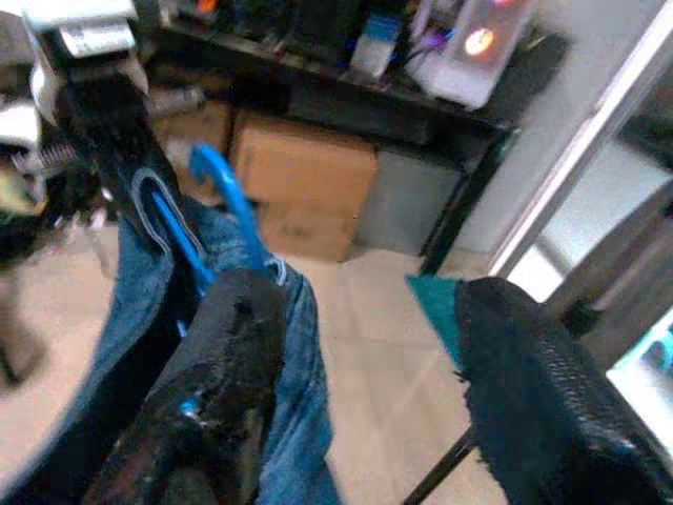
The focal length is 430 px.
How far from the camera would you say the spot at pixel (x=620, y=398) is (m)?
~0.066 meters.

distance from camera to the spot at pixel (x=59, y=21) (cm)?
~20.4 centimeters.

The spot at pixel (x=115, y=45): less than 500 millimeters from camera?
Yes.

